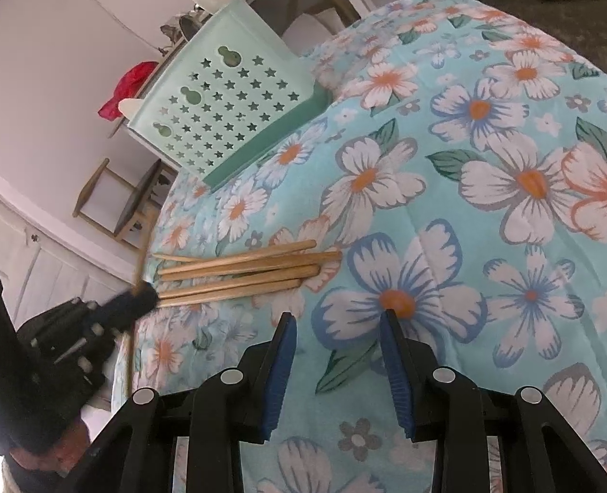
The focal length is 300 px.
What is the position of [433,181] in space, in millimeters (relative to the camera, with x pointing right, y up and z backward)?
(65, 33, -135)

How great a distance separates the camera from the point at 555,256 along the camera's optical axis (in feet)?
0.276

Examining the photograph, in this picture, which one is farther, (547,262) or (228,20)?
(228,20)

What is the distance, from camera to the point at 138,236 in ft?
5.133

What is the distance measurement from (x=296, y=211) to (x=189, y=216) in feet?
0.660

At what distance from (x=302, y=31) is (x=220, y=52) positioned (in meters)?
1.270

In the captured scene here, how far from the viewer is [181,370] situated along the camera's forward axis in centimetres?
19.2

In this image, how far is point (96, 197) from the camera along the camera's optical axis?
1.409m

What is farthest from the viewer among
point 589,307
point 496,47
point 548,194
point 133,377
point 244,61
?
point 133,377

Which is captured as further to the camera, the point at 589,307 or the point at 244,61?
the point at 244,61

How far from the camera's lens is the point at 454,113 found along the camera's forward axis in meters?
0.150

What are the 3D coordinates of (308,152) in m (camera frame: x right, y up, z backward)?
(0.003, 0.070, -0.212)

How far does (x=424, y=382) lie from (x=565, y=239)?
8.4 cm

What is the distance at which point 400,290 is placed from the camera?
0.120 metres

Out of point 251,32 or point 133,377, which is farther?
point 133,377

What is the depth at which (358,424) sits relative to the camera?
98 millimetres

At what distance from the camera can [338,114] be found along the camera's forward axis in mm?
219

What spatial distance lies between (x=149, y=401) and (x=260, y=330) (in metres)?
0.096

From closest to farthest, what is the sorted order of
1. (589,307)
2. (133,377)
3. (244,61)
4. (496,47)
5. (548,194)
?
(589,307), (548,194), (496,47), (244,61), (133,377)

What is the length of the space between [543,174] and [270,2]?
1.964m

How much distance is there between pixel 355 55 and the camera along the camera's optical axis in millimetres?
278

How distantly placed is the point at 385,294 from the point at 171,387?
6.88 inches

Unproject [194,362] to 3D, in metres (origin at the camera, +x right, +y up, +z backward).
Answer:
(-0.079, -0.081, -0.187)
